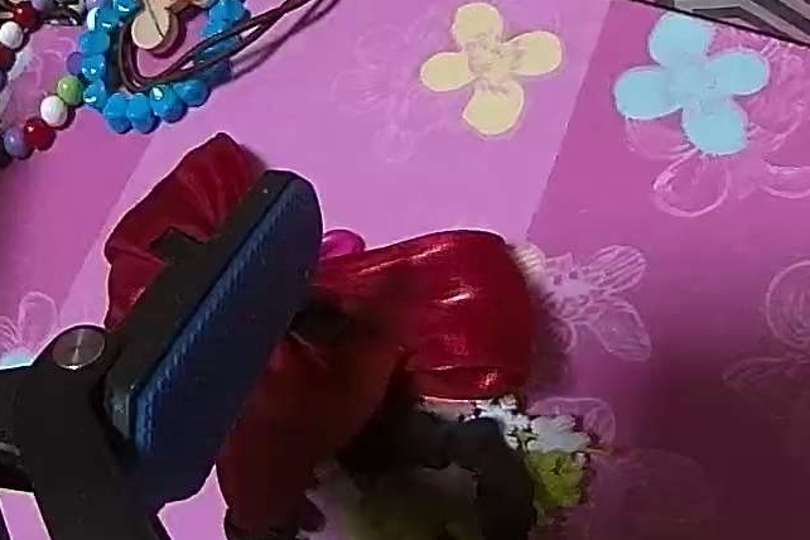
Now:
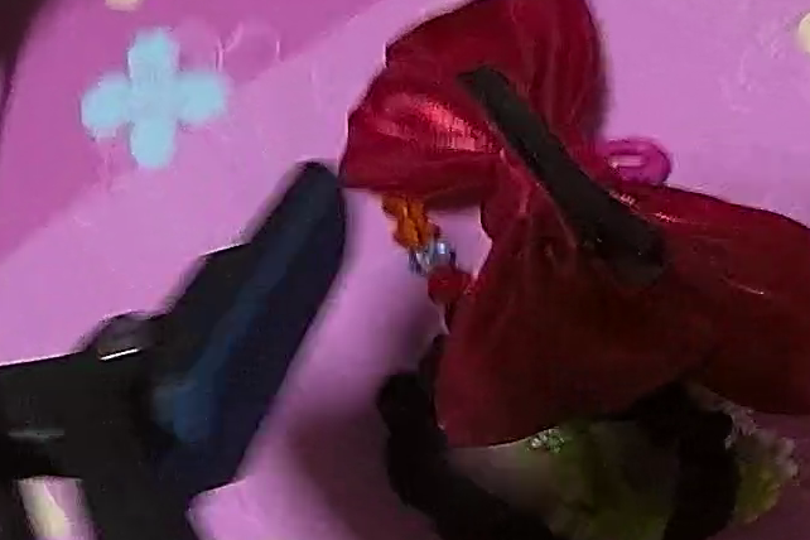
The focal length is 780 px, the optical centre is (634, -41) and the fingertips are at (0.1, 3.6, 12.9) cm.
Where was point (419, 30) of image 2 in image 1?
[118, 231]
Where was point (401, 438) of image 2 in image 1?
out of view
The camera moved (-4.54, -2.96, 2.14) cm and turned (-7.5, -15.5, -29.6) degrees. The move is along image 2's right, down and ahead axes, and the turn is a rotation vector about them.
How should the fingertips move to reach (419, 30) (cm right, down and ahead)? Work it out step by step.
Match in image 1: (118, 231)
Lens distortion: large, but it mostly cancels out here
Corrected for the turn = (118, 231) rotated by (7.5, 15.5, 29.6) degrees = (348, -100)
Shift in y = -100 - 30 = -130 px
Pixels from centre = -100 - (-41) = -59 px
Depth = (focal length · move down - pixels from centre · move ahead) / shift = (780 · (-2.96) - (-59) · 2.14) / (-130) = (-2308.8 - (-126.26)) / (-130) = -2182.54 / (-130) = 16.8 cm
Right of the camera ≈ -4.8 cm
Down from the camera ≈ 1.6 cm
From the fingertips = (right, down, depth) - fingertips = (-4.8, 1.6, 16.8) - (0.1, 3.6, 12.9) = (-4.9, -2.0, 3.9) cm
Would closing now pinch that exact spot? no
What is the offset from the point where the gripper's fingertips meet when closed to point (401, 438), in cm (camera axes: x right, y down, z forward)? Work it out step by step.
Match in image 1: out of view, so can't triangulate
Estimated depth ≈ 12.6 cm
Right of the camera ≈ -4.5 cm
Down from the camera ≈ 9.3 cm
From the fingertips = (right, down, depth) - fingertips = (-4.5, 9.3, 12.6) - (0.1, 3.6, 12.9) = (-4.6, 5.7, -0.3) cm
Would closing now pinch that exact spot? no
